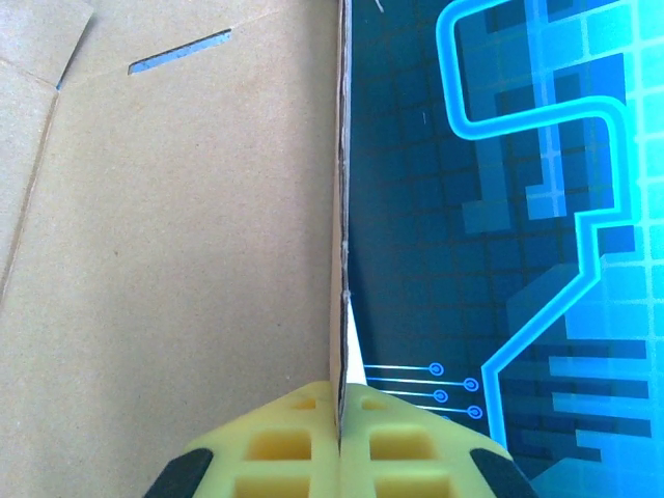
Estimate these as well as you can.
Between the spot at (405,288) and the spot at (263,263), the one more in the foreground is the spot at (263,263).
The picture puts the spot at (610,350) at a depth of 40.2 centimetres.
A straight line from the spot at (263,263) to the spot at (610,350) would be 40.2 centimetres long.
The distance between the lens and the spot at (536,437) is 45.8 centimetres.
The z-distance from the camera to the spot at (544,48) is 36.3 centimetres.
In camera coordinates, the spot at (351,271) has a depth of 51.3 centimetres.
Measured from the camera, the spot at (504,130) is 39.4 centimetres away.
